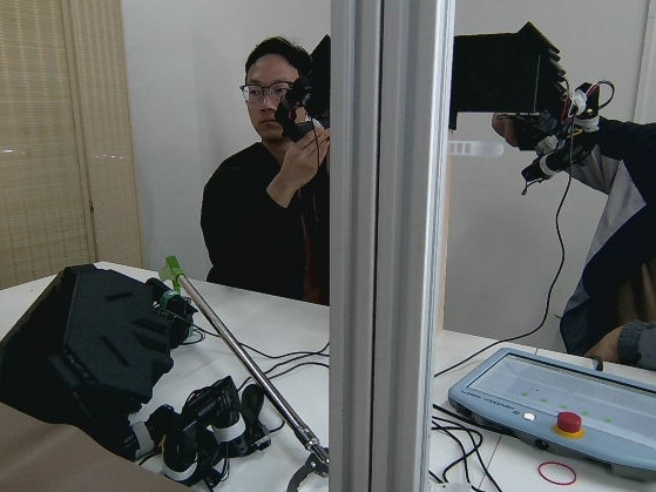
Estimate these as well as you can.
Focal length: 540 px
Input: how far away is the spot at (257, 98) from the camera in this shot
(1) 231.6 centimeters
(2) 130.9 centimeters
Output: (2)
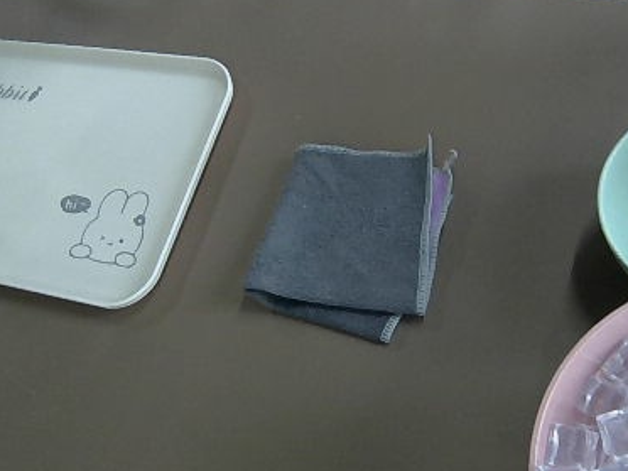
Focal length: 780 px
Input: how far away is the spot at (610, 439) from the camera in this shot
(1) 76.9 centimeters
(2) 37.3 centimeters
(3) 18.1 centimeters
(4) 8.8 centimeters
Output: (2)
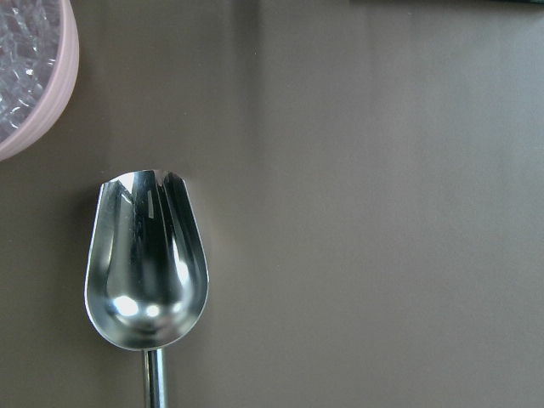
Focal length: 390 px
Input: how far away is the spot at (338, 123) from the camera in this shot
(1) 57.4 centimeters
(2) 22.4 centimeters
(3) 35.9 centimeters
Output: (3)
